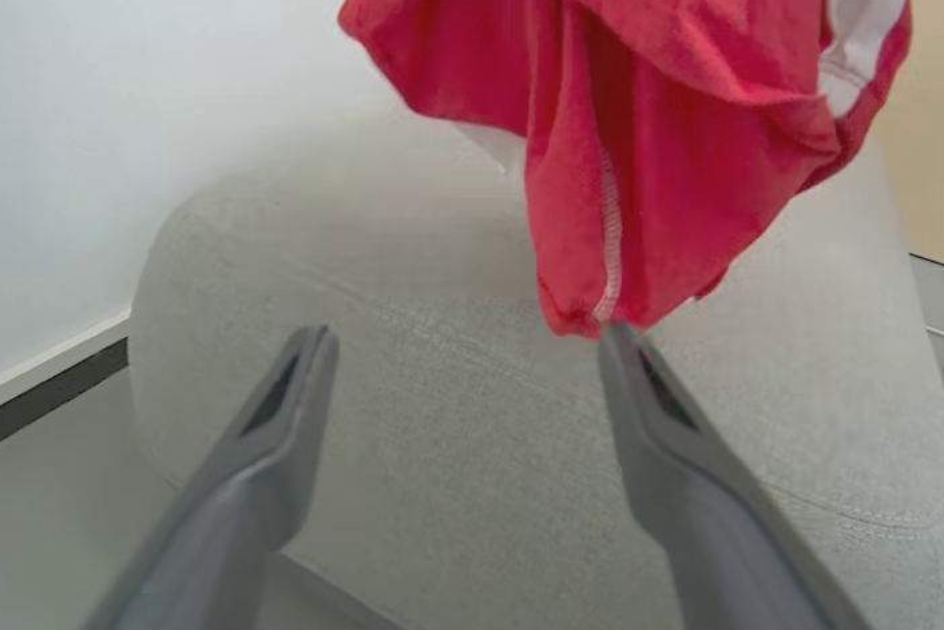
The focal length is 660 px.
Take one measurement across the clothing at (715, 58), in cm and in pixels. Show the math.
Physical span ≈ 19.5 cm
Edges: (373, 58), (901, 58)
Span in pixels = 901 − 373 = 528 px
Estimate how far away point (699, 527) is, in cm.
6.9
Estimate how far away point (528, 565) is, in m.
0.361
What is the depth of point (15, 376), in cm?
61.7
